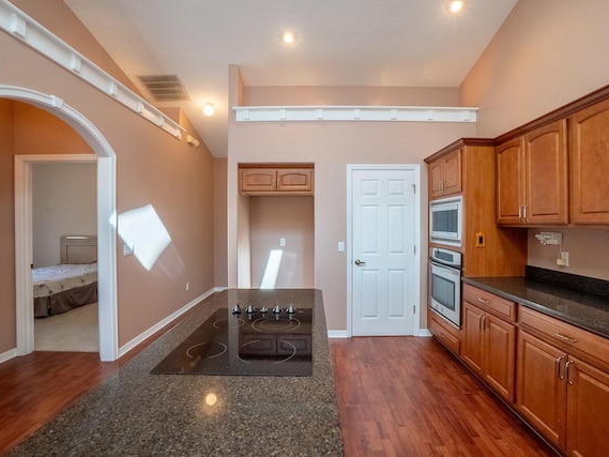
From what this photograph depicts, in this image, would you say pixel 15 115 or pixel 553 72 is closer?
pixel 553 72

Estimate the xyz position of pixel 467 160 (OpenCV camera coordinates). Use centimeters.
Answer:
(157, -66, 291)

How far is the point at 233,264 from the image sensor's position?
380 cm

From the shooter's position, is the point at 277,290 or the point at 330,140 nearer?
the point at 277,290

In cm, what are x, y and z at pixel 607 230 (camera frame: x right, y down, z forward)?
(215, 2, 211)

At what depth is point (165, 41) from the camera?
3.55 m

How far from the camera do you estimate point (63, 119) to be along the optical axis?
9.03 feet

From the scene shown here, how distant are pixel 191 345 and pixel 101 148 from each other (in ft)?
8.90

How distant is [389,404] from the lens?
242cm

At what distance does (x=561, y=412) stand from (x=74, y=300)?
6.07 metres

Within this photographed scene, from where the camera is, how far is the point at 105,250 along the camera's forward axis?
321 cm

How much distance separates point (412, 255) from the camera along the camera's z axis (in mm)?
3759

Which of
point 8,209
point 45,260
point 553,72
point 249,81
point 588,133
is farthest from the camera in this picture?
point 45,260

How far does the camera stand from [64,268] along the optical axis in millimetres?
5761

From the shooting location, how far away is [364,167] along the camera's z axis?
379 centimetres

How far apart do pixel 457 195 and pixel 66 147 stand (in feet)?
13.8

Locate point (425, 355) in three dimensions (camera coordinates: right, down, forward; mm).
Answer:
(1305, 1369, 3266)

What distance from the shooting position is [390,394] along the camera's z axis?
100 inches

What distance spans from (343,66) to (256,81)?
45.2 inches

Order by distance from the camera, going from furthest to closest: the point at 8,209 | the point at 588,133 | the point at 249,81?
the point at 249,81, the point at 8,209, the point at 588,133

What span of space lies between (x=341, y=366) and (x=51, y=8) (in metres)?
4.37

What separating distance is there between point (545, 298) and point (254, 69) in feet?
12.6

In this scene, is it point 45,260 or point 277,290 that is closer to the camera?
point 277,290
